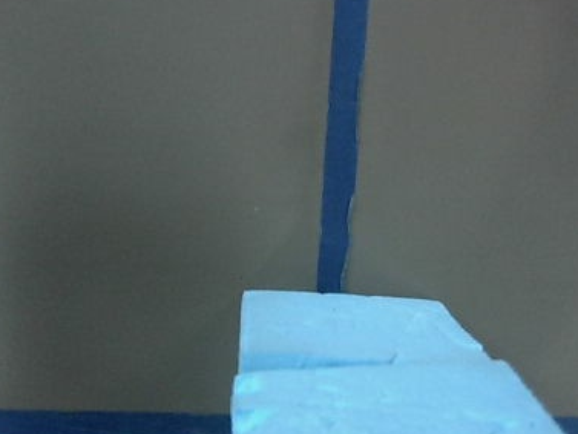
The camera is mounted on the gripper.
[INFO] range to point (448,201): 215 millimeters.
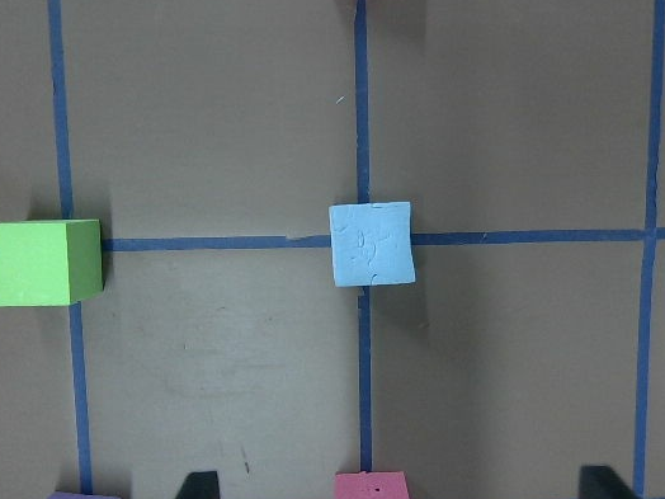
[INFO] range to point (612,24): 472 millimeters.
